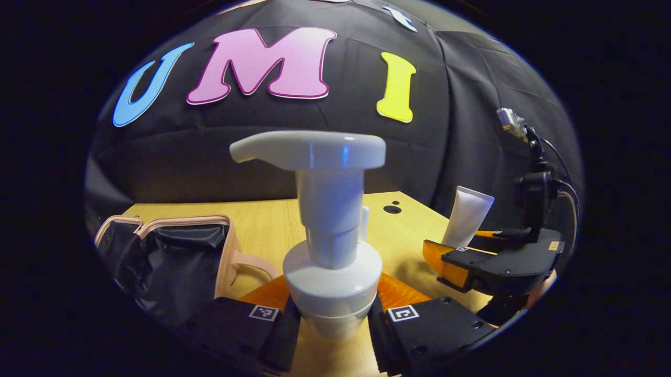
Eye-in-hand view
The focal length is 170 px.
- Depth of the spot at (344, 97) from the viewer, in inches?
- 15.8 in
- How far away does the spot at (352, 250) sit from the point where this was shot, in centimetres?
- 7.1 cm
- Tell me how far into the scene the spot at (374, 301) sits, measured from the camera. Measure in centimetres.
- 8.2 cm
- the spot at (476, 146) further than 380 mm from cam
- yes
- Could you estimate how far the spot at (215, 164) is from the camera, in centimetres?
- 35.6 cm
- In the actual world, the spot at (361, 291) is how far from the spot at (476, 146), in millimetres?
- 828 mm
